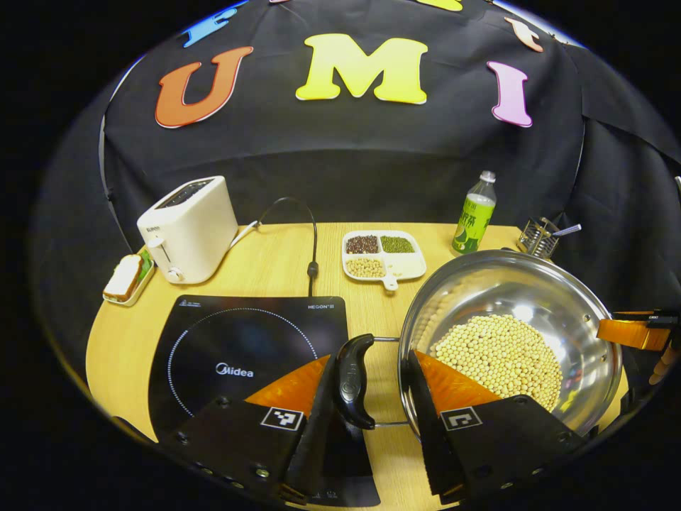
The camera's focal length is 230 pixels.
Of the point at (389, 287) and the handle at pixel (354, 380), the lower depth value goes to the handle at pixel (354, 380).
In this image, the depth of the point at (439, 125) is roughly 47 cm.
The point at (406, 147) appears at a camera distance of 52 cm.
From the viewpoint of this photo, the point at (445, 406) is 6 cm away.
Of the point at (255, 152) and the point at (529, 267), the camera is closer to the point at (529, 267).
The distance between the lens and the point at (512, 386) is 13 cm.
